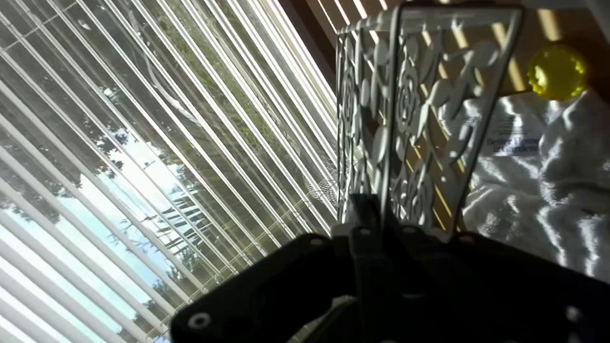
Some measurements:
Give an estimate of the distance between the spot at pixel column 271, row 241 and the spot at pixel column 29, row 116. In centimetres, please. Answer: Somewhere around 30.9 centimetres.
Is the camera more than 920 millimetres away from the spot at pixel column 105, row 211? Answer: No
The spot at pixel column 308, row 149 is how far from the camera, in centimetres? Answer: Approximately 46.0 centimetres.
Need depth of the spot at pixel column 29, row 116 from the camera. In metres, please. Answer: Roughly 0.373 metres from the viewpoint.
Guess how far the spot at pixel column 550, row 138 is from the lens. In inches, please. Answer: Close to 8.1 inches.
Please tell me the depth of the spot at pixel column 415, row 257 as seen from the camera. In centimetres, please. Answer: I'd estimate 10.9 centimetres.
